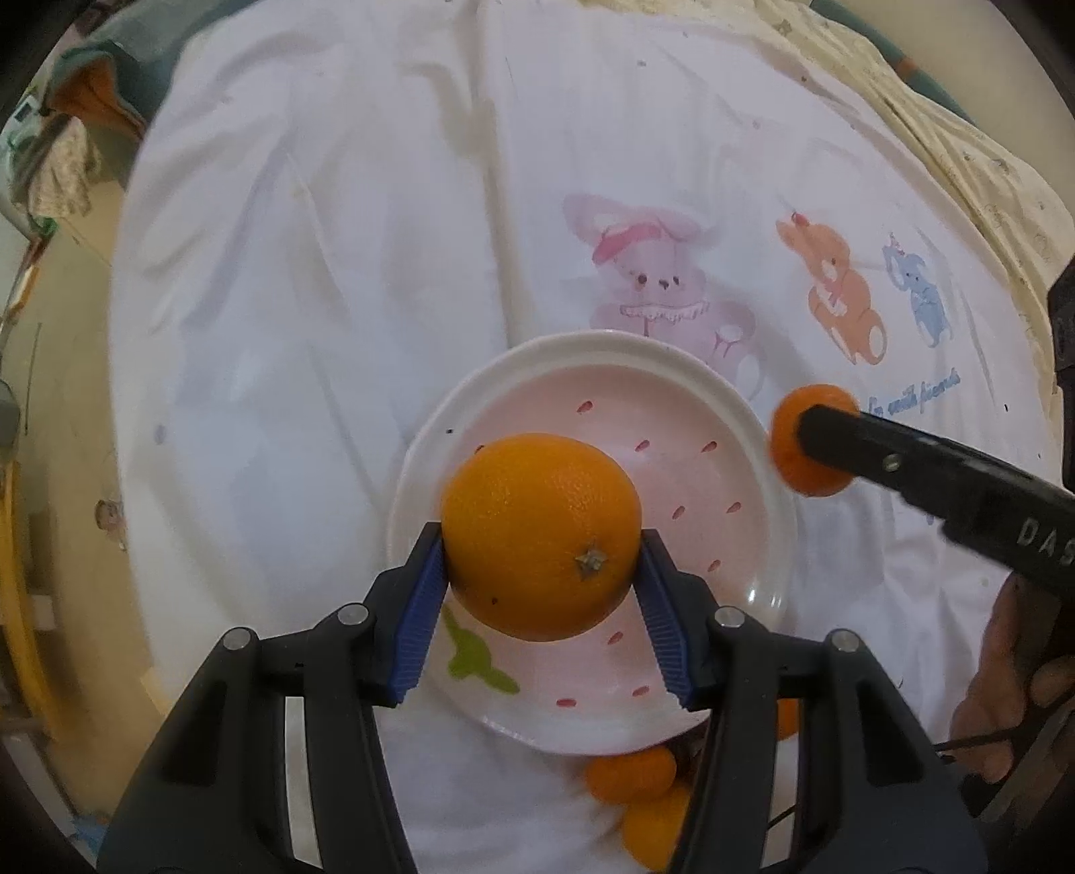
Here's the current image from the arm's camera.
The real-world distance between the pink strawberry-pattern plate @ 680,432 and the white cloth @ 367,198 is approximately 22.7 centimeters.
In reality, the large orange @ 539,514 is 5.2 centimeters wide.
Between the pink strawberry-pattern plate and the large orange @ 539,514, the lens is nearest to the large orange.
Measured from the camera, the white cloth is 20.5 centimeters away.
